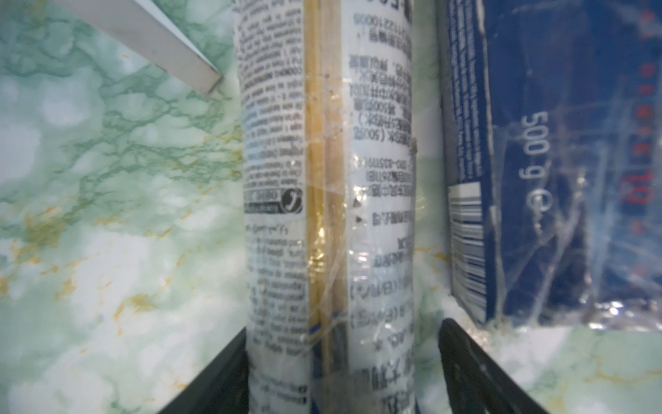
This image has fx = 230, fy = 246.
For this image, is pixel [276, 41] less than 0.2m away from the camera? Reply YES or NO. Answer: YES
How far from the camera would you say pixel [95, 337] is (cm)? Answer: Depth: 11cm.
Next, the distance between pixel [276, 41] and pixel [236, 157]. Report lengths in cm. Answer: Roughly 5cm in a straight line.
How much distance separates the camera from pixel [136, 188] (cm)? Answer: Estimated at 11cm.
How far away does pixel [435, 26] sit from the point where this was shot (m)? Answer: 0.10m.
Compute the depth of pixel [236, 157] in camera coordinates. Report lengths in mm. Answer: Approximately 105mm.
